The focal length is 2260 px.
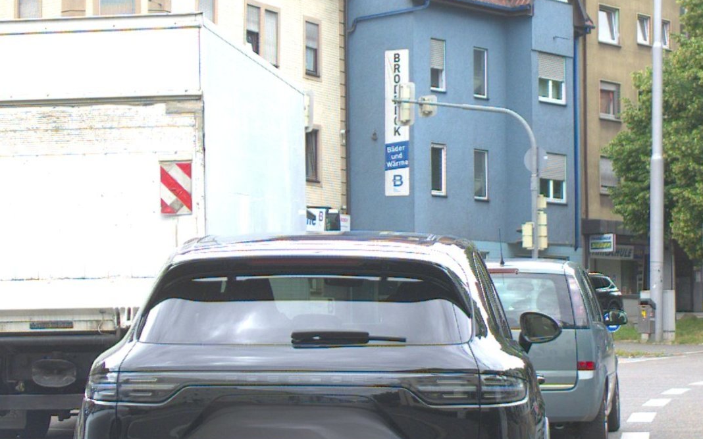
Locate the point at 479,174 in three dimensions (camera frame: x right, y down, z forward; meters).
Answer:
(4.07, -1.41, 71.83)

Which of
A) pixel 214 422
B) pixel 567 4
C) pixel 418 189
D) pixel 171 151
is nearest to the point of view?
pixel 214 422

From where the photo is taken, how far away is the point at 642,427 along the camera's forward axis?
71.8 feet

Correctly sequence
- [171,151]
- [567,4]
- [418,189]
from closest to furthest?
[171,151] → [418,189] → [567,4]

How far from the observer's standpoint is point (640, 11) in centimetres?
8043

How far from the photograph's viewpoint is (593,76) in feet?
248

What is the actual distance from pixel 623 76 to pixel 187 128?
206 ft

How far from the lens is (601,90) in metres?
77.8

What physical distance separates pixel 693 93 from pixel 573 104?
1667 centimetres

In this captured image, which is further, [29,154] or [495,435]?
[29,154]

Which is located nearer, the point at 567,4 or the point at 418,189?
the point at 418,189

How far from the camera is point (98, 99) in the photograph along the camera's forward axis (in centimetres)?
1772

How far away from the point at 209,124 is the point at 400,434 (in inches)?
374

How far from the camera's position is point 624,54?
260ft

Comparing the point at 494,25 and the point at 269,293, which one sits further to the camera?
the point at 494,25

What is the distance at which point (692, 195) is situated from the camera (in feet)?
190

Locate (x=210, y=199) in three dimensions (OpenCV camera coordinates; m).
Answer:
(-1.09, -0.16, 17.55)

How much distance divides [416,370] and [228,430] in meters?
0.74

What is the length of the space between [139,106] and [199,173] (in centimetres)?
71

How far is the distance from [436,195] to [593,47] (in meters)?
9.39

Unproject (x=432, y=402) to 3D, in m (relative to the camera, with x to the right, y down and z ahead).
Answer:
(0.30, 0.67, 8.28)

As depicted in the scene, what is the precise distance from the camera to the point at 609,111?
257ft

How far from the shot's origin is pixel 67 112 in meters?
17.8
